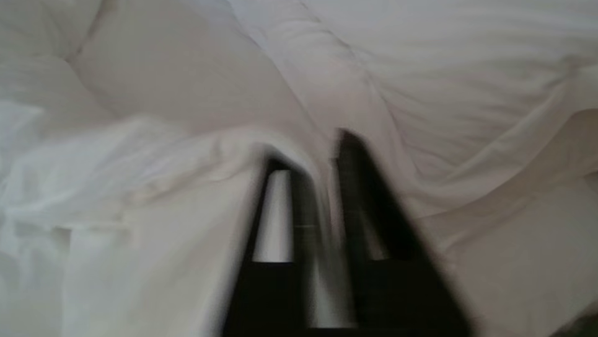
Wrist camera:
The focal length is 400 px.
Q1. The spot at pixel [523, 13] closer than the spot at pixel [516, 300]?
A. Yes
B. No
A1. A. Yes

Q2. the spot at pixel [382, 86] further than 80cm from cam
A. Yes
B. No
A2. B. No

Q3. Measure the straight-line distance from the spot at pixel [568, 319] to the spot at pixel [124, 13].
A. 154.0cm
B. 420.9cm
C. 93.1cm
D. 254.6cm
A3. C. 93.1cm

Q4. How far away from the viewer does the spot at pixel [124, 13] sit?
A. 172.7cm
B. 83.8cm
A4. B. 83.8cm

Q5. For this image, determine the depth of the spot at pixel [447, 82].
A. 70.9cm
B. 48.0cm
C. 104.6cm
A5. B. 48.0cm

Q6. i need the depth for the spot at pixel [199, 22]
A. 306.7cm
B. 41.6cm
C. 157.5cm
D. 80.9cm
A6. D. 80.9cm

